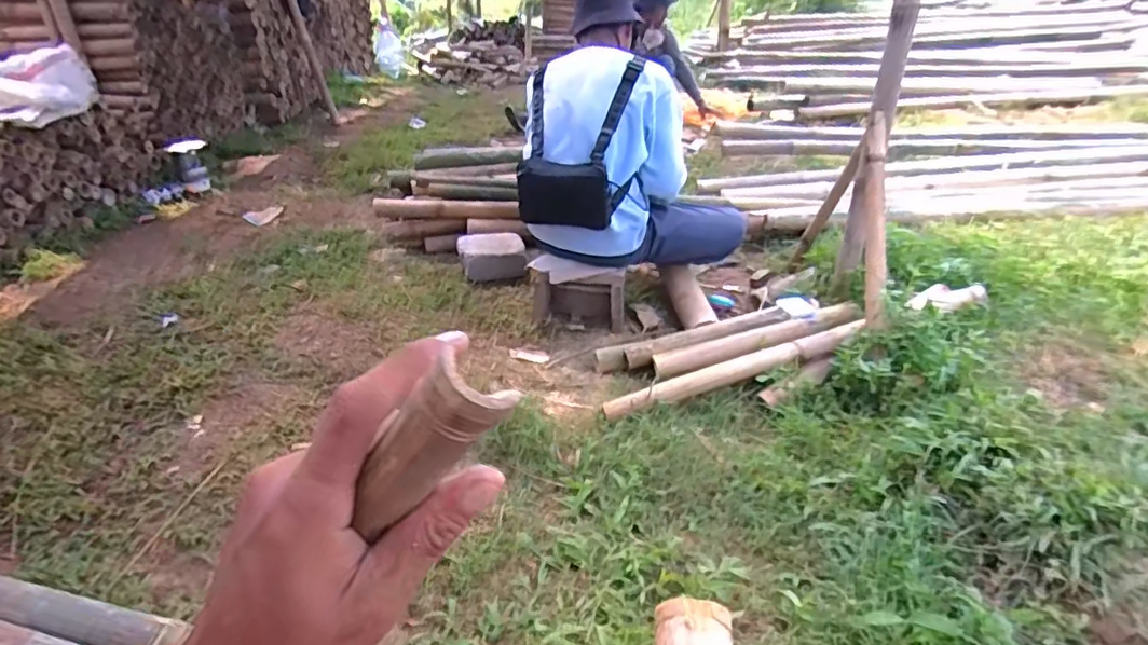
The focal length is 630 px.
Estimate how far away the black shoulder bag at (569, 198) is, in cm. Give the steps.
Edge pixels: (517, 193), (608, 194)
True size ≈ 23.3 cm
Size in the image = √((608 − 517)² + (194 − 193)²) = 91 px
Depth = focal length × true size ÷ size in the image = 630 × 23.3 ÷ 91 = 161.3 cm
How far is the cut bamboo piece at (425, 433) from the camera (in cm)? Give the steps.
Edge pixels: (472, 388), (357, 533)
True size ≈ 6.8 cm
Size in the image = √((472 − 357)² + (533 − 388)²) = 185 px
Depth = focal length × true size ÷ size in the image = 630 × 6.8 ÷ 185 = 23.2 cm
